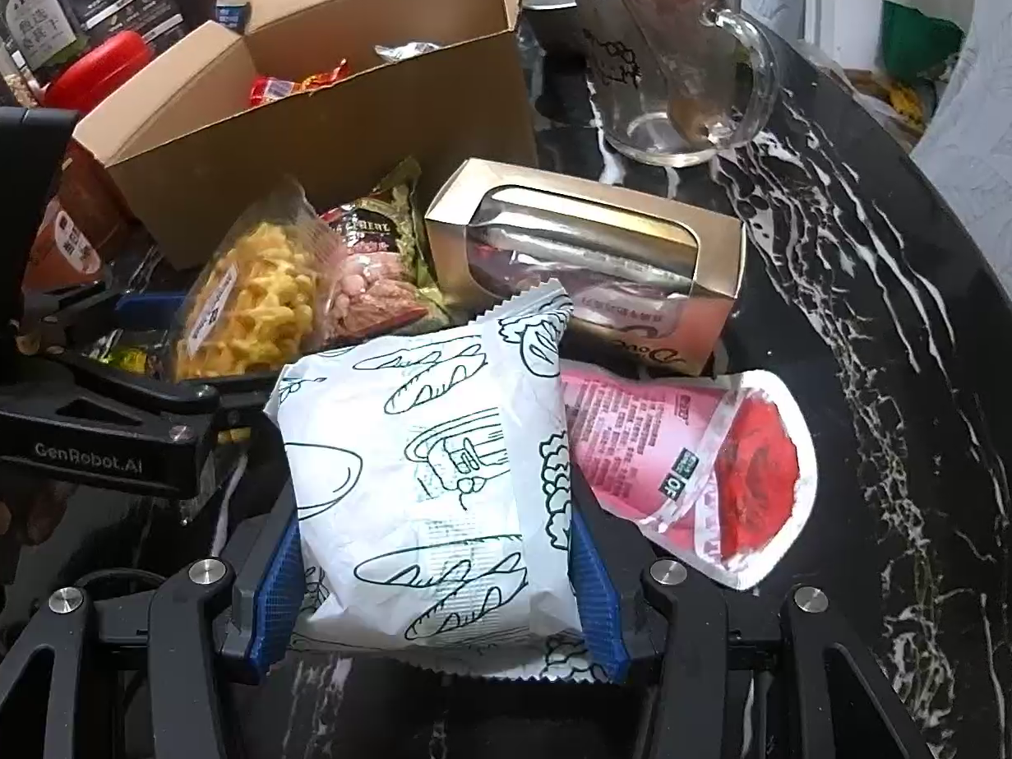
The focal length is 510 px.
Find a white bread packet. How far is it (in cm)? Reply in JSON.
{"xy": [441, 501], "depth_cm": 9.2}
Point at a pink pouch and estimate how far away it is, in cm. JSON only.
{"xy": [704, 468], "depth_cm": 13.1}
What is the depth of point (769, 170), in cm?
21.5
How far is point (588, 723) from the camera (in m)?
0.101
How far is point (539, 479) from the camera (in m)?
0.094
